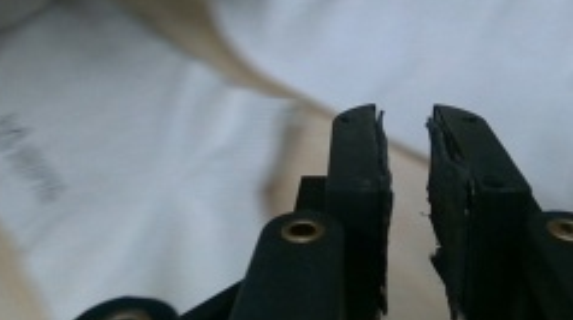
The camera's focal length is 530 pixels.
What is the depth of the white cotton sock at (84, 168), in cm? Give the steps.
Real span ≈ 8.9 cm
Endpoints: (27, 267), (161, 39)
Apparent span = √((161 − 27)² + (267 − 39)²) = 264 px
Distance = focal length × real span ÷ apparent span = 530 × 8.9 ÷ 264 = 17.9 cm
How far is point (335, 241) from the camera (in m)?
0.07
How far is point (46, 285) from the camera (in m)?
0.15
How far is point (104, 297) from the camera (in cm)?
14.7
